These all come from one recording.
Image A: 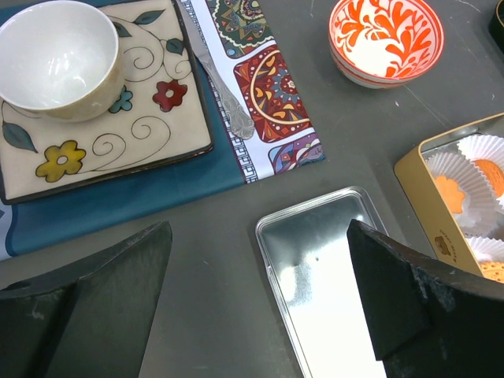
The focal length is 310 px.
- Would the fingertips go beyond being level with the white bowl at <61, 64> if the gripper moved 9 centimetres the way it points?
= Nope
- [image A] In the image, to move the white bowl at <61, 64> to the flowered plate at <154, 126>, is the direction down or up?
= down
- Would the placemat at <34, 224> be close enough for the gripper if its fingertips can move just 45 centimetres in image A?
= Yep
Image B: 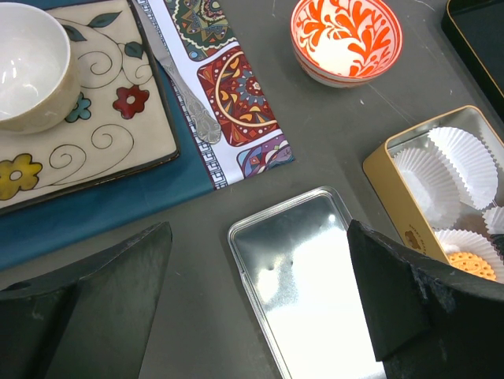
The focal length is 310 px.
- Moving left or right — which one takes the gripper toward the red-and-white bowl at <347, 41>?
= right
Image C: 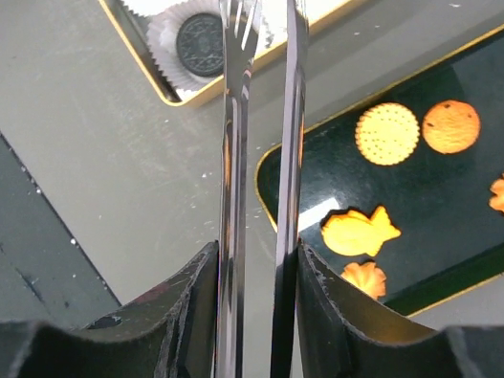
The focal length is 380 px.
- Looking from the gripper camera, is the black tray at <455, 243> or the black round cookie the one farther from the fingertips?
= black tray
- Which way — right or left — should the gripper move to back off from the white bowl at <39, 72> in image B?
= right
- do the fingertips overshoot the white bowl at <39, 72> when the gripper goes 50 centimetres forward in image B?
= Yep
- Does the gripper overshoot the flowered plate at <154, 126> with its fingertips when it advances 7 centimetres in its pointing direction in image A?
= Nope
